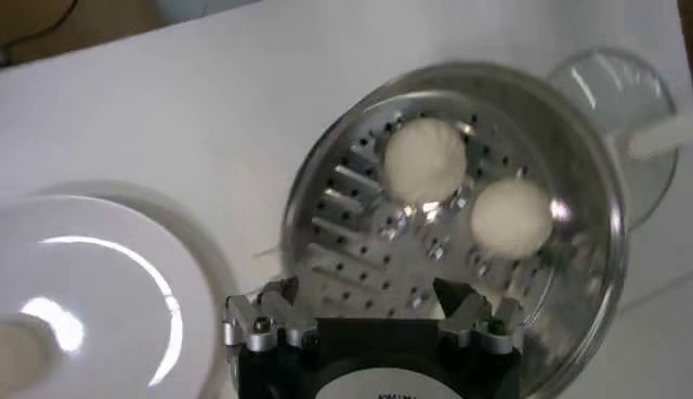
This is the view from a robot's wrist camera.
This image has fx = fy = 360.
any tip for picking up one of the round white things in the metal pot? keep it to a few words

grip gently, don't squash it

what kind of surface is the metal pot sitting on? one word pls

table

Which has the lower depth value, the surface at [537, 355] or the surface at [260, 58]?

The surface at [537, 355]

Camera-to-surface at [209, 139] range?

0.44 m

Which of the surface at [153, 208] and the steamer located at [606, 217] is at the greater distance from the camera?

The surface at [153, 208]

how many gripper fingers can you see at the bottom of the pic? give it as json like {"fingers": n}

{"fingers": 2}

